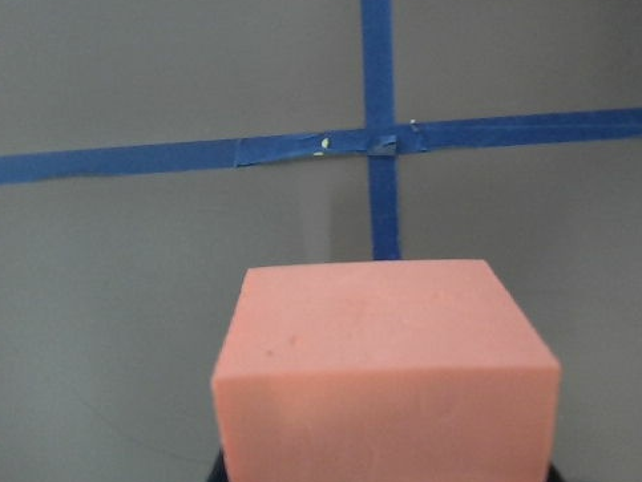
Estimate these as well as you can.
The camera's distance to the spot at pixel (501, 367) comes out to 10.8 cm.
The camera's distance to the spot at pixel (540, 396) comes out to 11.1 cm.
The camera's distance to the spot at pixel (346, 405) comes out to 11.0 cm.
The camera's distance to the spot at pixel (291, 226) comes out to 21.5 cm.
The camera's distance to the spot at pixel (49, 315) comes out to 22.5 cm.
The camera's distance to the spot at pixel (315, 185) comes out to 21.3 cm.
